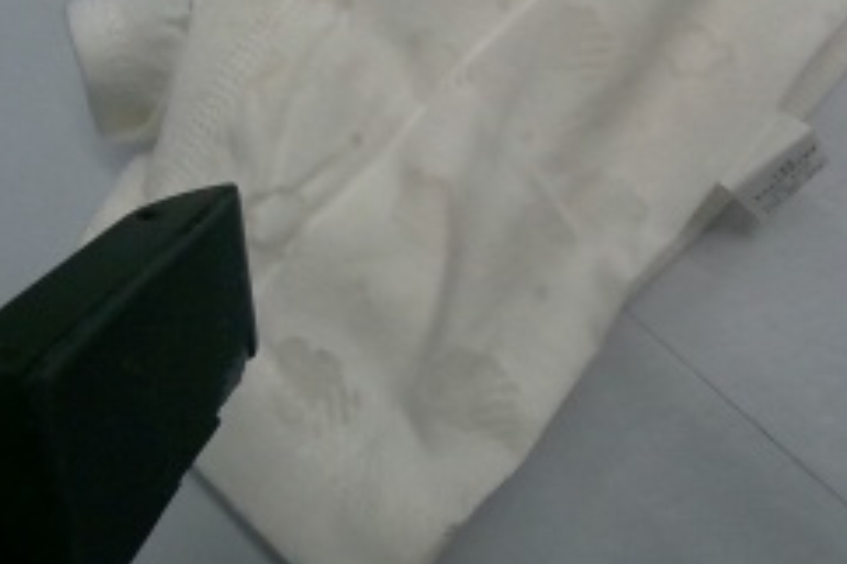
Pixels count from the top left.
| estimated width of the small white care label at (782, 159) (millimeters) | 20 |
| camera range to the white garment at (474, 40) (millimeters) | 162 |
| measured depth of the small white care label at (782, 159) (millimeters) | 155 |
